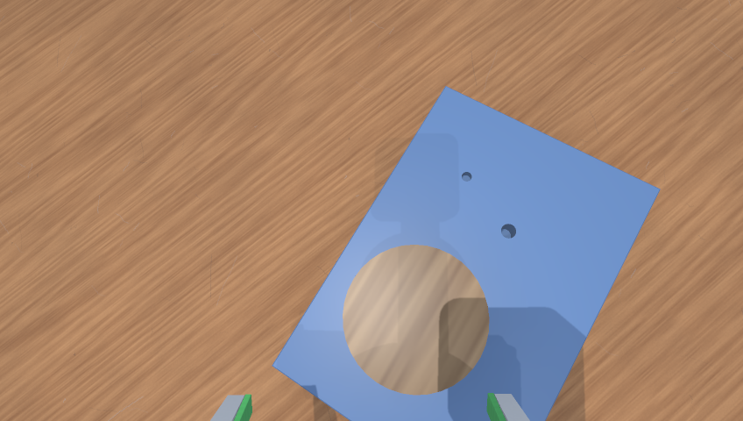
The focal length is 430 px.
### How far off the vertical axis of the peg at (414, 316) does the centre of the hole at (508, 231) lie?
Around 5.7 centimetres.

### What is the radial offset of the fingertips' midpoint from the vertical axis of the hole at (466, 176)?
Around 9.6 centimetres.

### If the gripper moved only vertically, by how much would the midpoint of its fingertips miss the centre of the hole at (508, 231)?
Around 8.3 centimetres.

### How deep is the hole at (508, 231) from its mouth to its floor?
Around 1.1 centimetres.

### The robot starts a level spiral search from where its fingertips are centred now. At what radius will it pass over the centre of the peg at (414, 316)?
Around 2.7 centimetres.

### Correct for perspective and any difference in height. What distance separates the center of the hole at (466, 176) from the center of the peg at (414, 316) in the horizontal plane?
Around 6.9 centimetres.

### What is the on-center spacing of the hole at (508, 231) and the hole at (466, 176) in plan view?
Around 3.1 centimetres.

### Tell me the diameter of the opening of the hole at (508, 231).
Around 0.7 centimetres.

